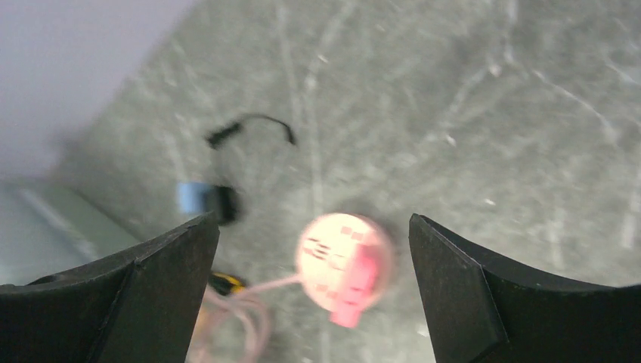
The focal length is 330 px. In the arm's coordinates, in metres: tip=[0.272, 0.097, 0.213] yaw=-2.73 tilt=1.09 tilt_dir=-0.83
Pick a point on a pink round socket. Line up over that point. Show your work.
Pink round socket: pixel (337, 231)
Going straight down, the gripper lands at: (432, 220)
Gap right in the picture ≈ -0.089 m
Gap up in the picture ≈ -0.010 m
Picture right, in the arm's axes = (cos(yaw), sin(yaw)) = (cos(-2.73), sin(-2.73)) = (-0.916, -0.400)
Picture up, in the arm's axes = (-sin(yaw), cos(yaw)) = (0.400, -0.916)
Move = gap right × picture right + gap up × picture up = -0.089 × (-0.916, -0.400) + (-0.010) × (0.400, -0.916) = (0.078, 0.045) m
New position = tip + move = (0.272, 0.097) + (0.078, 0.045) = (0.350, 0.142) m
Length of the move = √(0.078² + 0.045²) = 0.090 m
Lined up before the move (within 0.02 m)? 0.090 ≥ 0.02, so no
